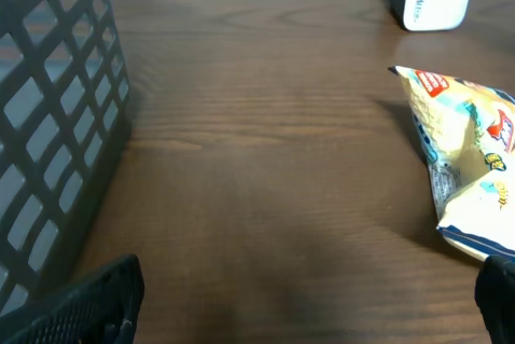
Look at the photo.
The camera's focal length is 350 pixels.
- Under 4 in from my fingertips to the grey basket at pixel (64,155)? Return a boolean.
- False
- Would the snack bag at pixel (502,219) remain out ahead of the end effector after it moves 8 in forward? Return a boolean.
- False
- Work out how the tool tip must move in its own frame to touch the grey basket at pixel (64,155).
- The hand-frame displacement from the fingertips to the grey basket at pixel (64,155) is 5.7 in left, 0.9 in down and 4.5 in forward.
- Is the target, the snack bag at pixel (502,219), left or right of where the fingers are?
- From the hand's current position, the snack bag at pixel (502,219) is to the right.
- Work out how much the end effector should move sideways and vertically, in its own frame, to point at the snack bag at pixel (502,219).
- The sideways and vertical offset from the gripper's axis to the snack bag at pixel (502,219) is 4.1 in right and 1.6 in down.
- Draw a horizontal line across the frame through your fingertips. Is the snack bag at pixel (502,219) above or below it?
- In the frame, the snack bag at pixel (502,219) is above the fingertips.
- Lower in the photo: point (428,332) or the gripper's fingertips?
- Point (428,332) is lower in the photo.
